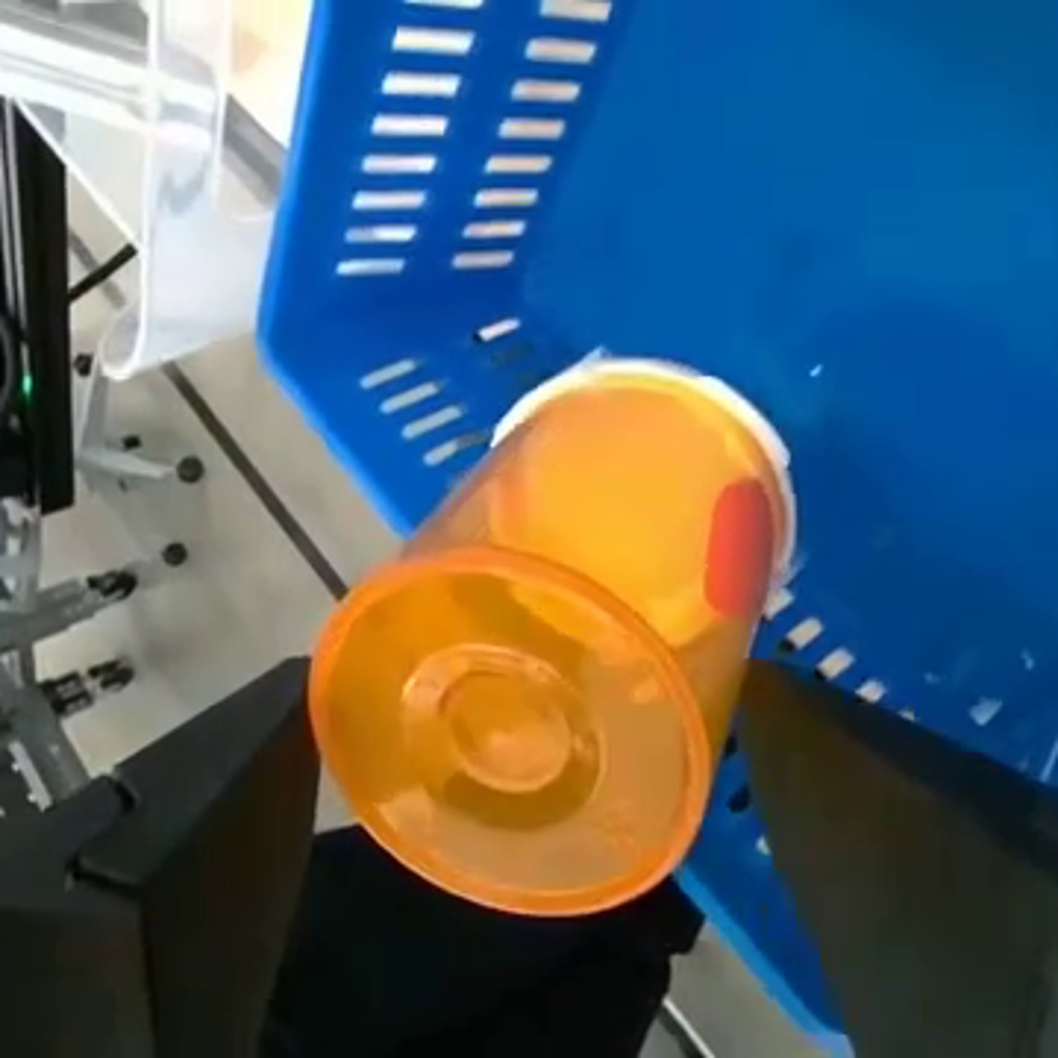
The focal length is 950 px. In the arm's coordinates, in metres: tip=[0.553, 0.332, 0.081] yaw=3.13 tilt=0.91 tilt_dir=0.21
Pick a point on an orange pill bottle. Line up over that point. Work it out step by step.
Orange pill bottle: pixel (551, 706)
Where the gripper would land: (533, 694)
Gap right in the image ≈ 0.011 m
Gap up in the image ≈ 0.010 m
Image right, in the arm's axes = (cos(yaw), sin(yaw)) = (cos(3.13), sin(3.13)) = (-1.000, 0.012)
Image up, in the arm's axes = (-sin(yaw), cos(yaw)) = (-0.012, -1.000)
Move = gap right · image right + gap up · image up = 0.011 · (-1.000, 0.012) + 0.010 · (-0.012, -1.000) = (-0.011, -0.010) m
Target = tip + move = (0.553, 0.332) + (-0.011, -0.010) = (0.542, 0.322) m
Length of the move = √((-0.011)² + (-0.010)²) = 0.015 m
Lined up before moving (within 0.02 m)? 0.015 < 0.02, so yes
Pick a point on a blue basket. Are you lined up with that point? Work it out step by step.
Blue basket: pixel (1033, 351)
Where the gripper would land: (533, 694)
Gap right in the image ≈ 0.012 m
Gap up in the image ≈ 0.026 m
Image right, in the arm's axes = (cos(yaw), sin(yaw)) = (cos(3.13), sin(3.13)) = (-1.000, 0.012)
Image up, in the arm's axes = (-sin(yaw), cos(yaw)) = (-0.012, -1.000)
Move = gap right · image right + gap up · image up = 0.012 · (-1.000, 0.012) + 0.026 · (-0.012, -1.000) = (-0.012, -0.026) m
Target = tip + move = (0.553, 0.332) + (-0.012, -0.026) = (0.541, 0.306) m
Length of the move = √((-0.012)² + (-0.026)²) = 0.029 m
Lined up (within 0.02 m)? 0.029 ≥ 0.02, so no
